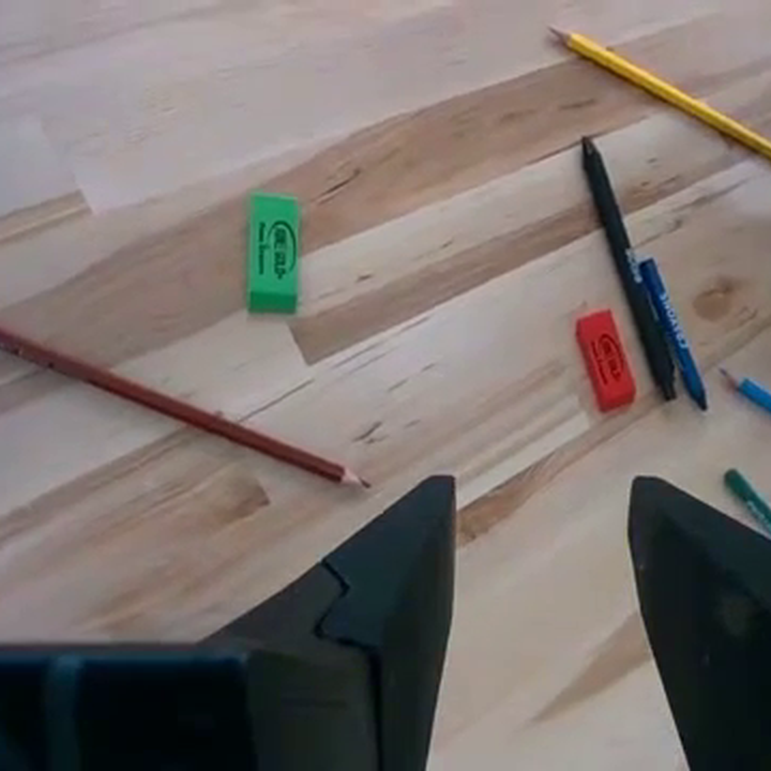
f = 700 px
> Measuring the green eraser's sideways offset from the gripper along the camera's right-to-left axis, is it negative or positive?
[A] negative [B] positive
B
> A stop to keep the green eraser from being dragged toward the gripper should go on which side of the green eraser, right or left, in the camera's view?
[A] left [B] right
B
